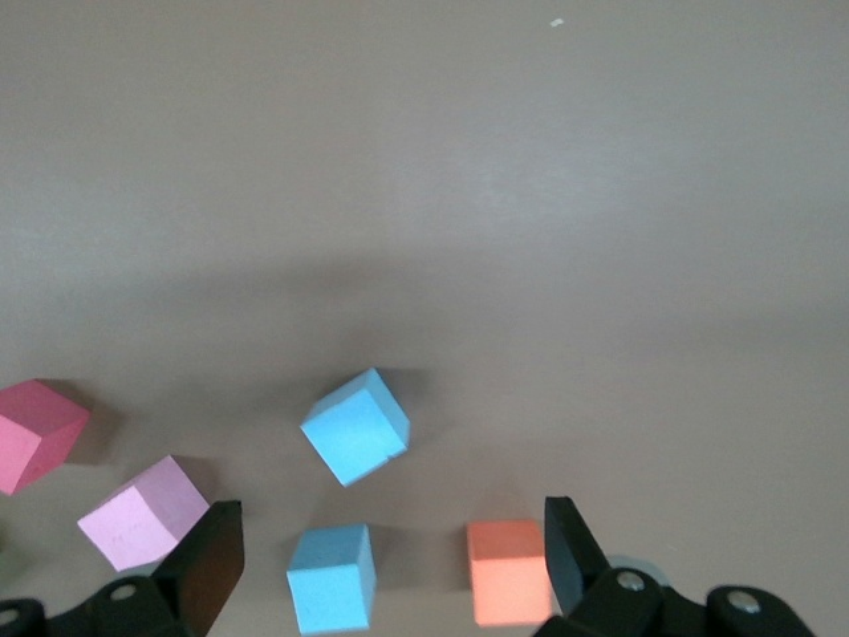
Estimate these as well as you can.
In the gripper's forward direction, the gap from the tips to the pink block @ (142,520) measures 23.5 cm.
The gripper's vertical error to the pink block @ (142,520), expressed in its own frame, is 13.0 cm down.
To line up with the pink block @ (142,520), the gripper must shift left.
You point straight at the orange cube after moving 8.1 cm to the right and 18.7 cm down.
